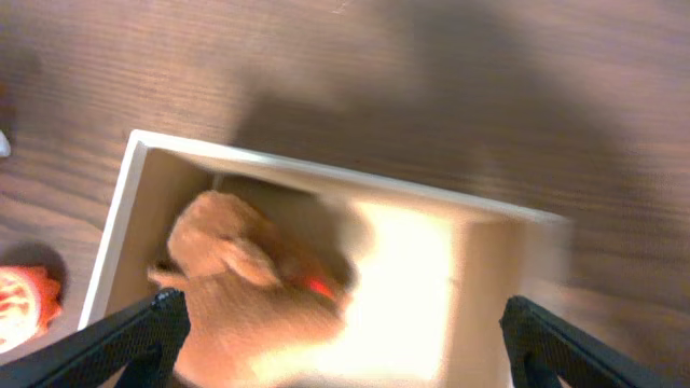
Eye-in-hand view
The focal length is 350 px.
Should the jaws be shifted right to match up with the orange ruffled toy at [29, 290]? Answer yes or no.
No
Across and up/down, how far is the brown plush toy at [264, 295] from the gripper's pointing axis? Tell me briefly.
Move the gripper 0.038 m left and 0.046 m down.
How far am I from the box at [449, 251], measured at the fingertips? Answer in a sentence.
The box at [449, 251] is located 0.168 m from the end effector's fingertips.
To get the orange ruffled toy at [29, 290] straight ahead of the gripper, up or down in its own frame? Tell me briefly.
The gripper should go down.
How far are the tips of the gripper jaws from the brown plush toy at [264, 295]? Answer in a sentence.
The separation between the fingertips and the brown plush toy at [264, 295] measures 0.086 m.
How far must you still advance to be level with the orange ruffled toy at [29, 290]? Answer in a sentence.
The gripper's remaining advance to be level with the orange ruffled toy at [29, 290] is 0.099 m.
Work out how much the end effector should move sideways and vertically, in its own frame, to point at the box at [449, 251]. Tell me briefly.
It's 0.074 m right and 0.068 m down.
